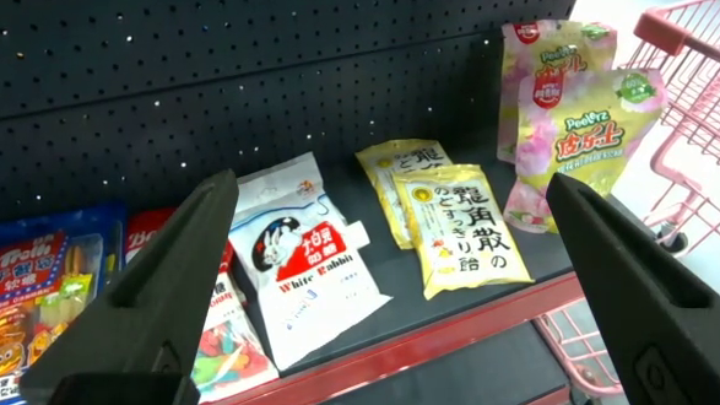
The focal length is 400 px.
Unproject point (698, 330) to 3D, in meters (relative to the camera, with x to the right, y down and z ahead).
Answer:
(0.061, 0.023, 0.072)

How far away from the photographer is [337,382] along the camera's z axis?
42.7 cm

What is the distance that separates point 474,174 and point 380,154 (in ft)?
0.45

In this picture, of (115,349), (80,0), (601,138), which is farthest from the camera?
(601,138)

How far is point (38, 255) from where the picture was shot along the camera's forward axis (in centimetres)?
46.1

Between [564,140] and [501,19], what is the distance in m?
0.21

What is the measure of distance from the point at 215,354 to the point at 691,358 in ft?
1.30

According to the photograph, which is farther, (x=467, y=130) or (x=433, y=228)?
(x=467, y=130)

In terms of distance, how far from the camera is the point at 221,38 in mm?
445

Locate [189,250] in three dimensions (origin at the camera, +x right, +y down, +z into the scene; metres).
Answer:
(-0.039, 0.011, 0.093)

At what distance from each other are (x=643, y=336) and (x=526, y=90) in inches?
15.58

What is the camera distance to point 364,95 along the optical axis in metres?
0.56

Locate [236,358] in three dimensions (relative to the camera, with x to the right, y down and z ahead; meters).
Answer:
(-0.121, 0.153, 0.396)

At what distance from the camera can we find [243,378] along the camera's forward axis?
392mm

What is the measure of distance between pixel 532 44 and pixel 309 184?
1.143ft

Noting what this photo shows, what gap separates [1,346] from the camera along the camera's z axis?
39.0 cm

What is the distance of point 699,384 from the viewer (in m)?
0.07

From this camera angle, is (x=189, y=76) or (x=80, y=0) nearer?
(x=80, y=0)

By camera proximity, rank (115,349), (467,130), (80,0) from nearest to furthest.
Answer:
(115,349) < (80,0) < (467,130)

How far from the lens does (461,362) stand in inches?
30.68

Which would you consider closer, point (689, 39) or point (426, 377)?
point (689, 39)

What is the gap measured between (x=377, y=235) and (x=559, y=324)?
56.3 centimetres

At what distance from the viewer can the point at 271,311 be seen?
1.374 ft
